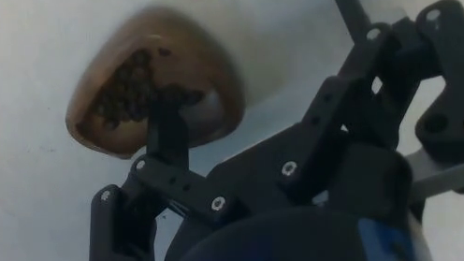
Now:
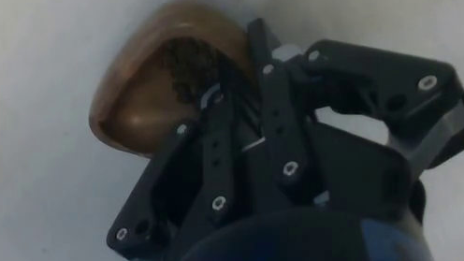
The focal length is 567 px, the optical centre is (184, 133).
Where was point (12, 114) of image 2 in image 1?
out of view
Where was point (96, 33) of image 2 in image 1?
[82, 44]
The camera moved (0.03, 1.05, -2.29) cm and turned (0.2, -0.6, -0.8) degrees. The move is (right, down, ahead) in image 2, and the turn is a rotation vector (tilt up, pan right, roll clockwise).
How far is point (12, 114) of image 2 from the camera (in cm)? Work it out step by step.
Same point in image 1: out of view, so can't triangulate
Depth ~ 35.9 cm
